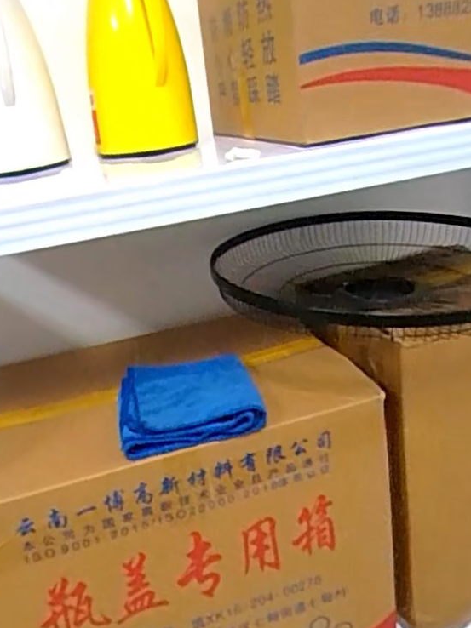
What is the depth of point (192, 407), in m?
0.79
